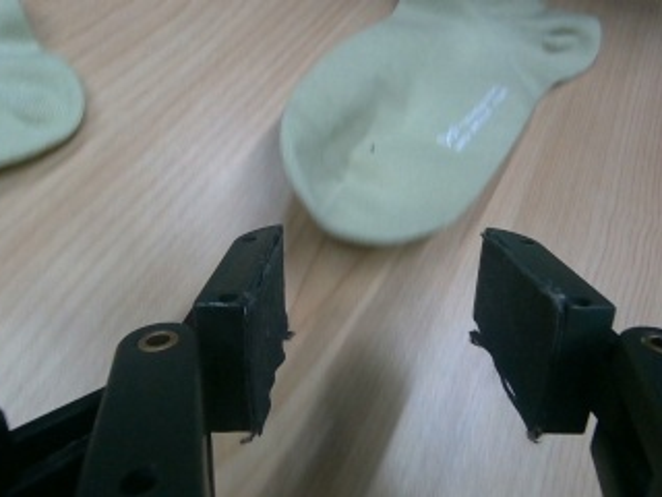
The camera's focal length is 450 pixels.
Camera-to-point at (x=456, y=71) range (millimeters)?
Answer: 185 millimetres
closer to camera: the point at (x=387, y=141) or the point at (x=592, y=40)?
Answer: The point at (x=387, y=141)
Estimate how far the point at (x=387, y=141) lies from the point at (x=269, y=324) in the physical scene. (Unit: millimeters)
Answer: 98 millimetres
Distance of the point at (x=478, y=143) from the lens (millimeters)?
Answer: 167 millimetres
Of the point at (x=269, y=324) and the point at (x=375, y=388), which lies nearer to the camera?
Answer: The point at (x=269, y=324)
the depth at the point at (x=470, y=203) (millimeters)?
Answer: 145 millimetres
If I drew a straight line from the point at (x=375, y=388) to the point at (x=478, y=143), how long would it be (millimeters)?
Answer: 99 millimetres
